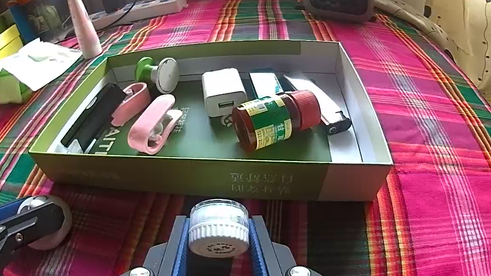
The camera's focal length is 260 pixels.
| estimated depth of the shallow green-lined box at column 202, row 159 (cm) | 13 |
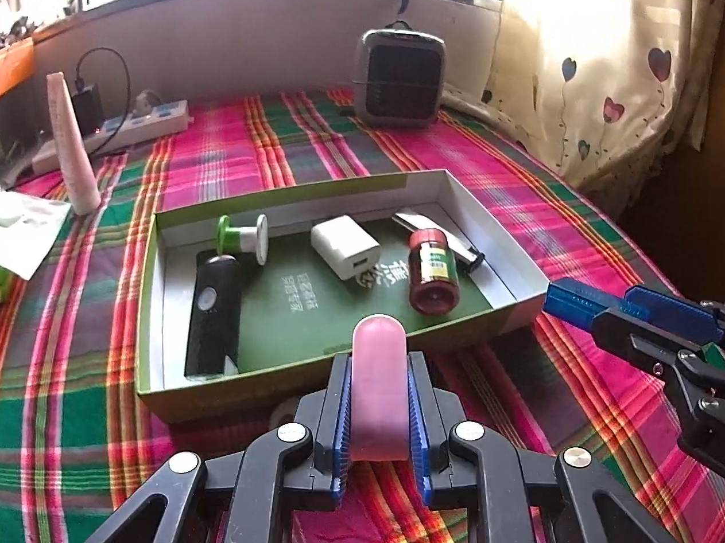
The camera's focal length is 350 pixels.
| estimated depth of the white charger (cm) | 23 |
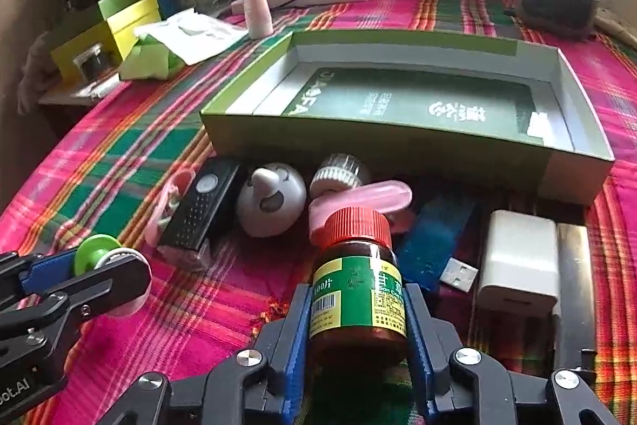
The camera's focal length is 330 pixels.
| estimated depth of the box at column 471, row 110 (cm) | 22 |
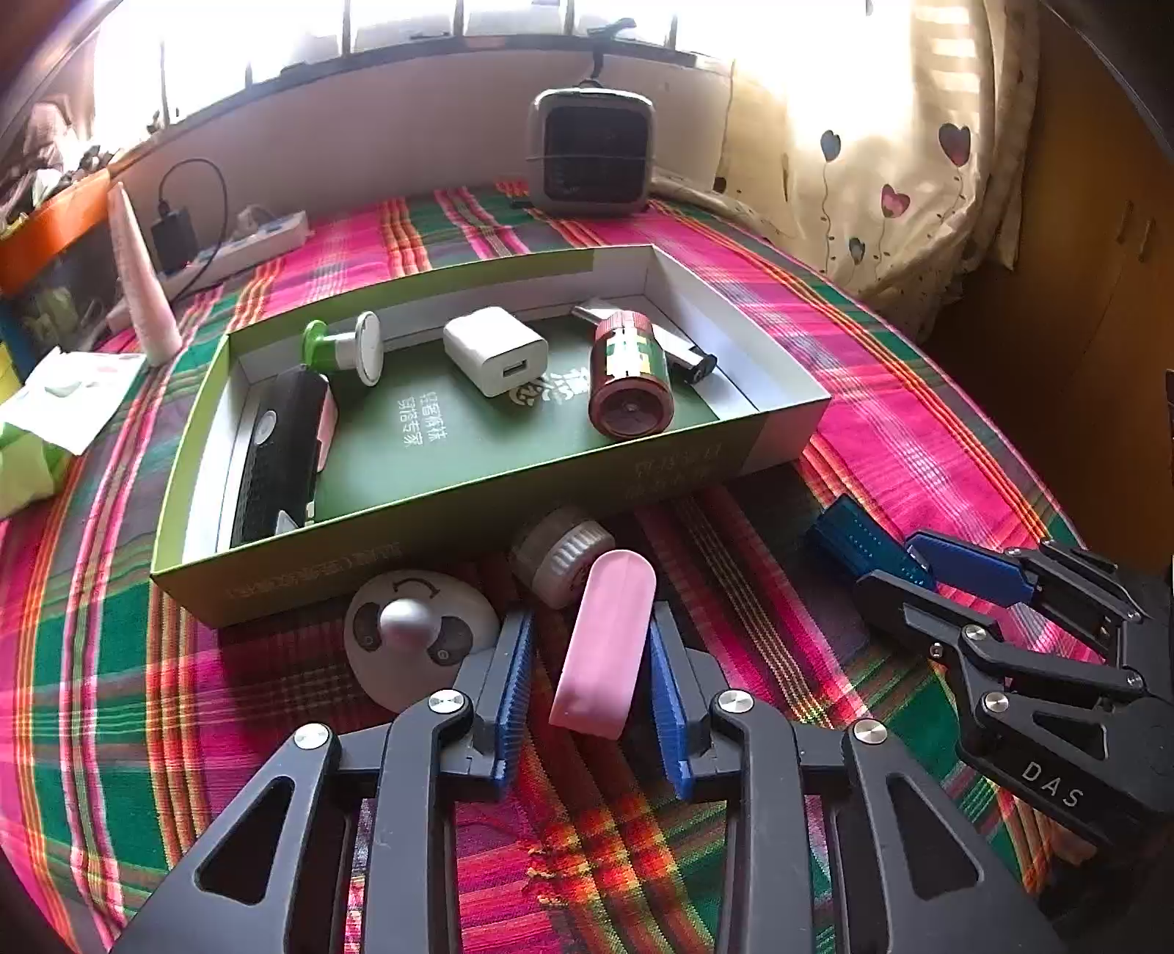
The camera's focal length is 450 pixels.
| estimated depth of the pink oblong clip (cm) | 10 |
